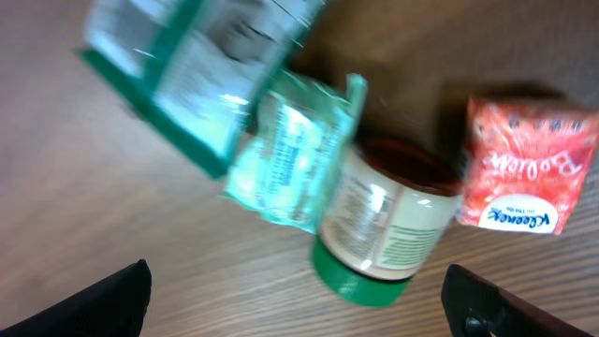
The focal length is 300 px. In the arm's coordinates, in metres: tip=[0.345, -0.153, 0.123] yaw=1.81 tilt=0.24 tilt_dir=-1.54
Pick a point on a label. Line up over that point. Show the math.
Label: pixel (518, 212)
Spot straight below the gripper: (333, 173)
Offset right in the image ≈ 0.102 m
Offset up in the image ≈ -0.016 m
Image right, in the arm's axes = (cos(yaw), sin(yaw)) = (cos(1.81), sin(1.81)) = (-0.237, 0.972)
Image up, in the arm's axes = (-sin(yaw), cos(yaw)) = (-0.972, -0.237)
Move = offset right × image right + offset up × image up = 0.102 × (-0.237, 0.972) + (-0.016) × (-0.972, -0.237) = (-0.009, 0.103) m
Target = tip + move = (0.345, -0.153) + (-0.009, 0.103) = (0.336, -0.050) m
Distance to move = √((-0.009)² + 0.103²) = 0.103 m
Lined up to begin with (within 0.02 m)? 0.103 ≥ 0.02, so no
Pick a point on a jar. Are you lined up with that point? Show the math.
Jar: pixel (394, 204)
Spot straight below the gripper: (333, 173)
Offset right in the image ≈ 0.032 m
Offset up in the image ≈ -0.003 m
Image right, in the arm's axes = (cos(yaw), sin(yaw)) = (cos(1.81), sin(1.81)) = (-0.237, 0.972)
Image up, in the arm's axes = (-sin(yaw), cos(yaw)) = (-0.972, -0.237)
Move = offset right × image right + offset up × image up = 0.032 × (-0.237, 0.972) + (-0.003) × (-0.972, -0.237) = (-0.005, 0.032) m
Target = tip + move = (0.345, -0.153) + (-0.005, 0.032) = (0.340, -0.121) m
Distance to move = √((-0.005)² + 0.032²) = 0.032 m
Lined up (within 0.02 m)? 0.032 ≥ 0.02, so no
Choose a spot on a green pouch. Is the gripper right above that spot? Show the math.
Green pouch: pixel (282, 183)
Spot straight below the gripper: (333, 173)
Offset right in the image ≈ -0.031 m
Offset up in the image ≈ -0.010 m
Image right, in the arm's axes = (cos(yaw), sin(yaw)) = (cos(1.81), sin(1.81)) = (-0.237, 0.972)
Image up, in the arm's axes = (-sin(yaw), cos(yaw)) = (-0.972, -0.237)
Move = offset right × image right + offset up × image up = -0.031 × (-0.237, 0.972) + (-0.010) × (-0.972, -0.237) = (0.017, -0.028) m
Target = tip + move = (0.345, -0.153) + (0.017, -0.028) = (0.362, -0.181) m
Distance to move = √(0.017² + (-0.028)²) = 0.033 m
Lined up (within 0.02 m)? 0.033 ≥ 0.02, so no
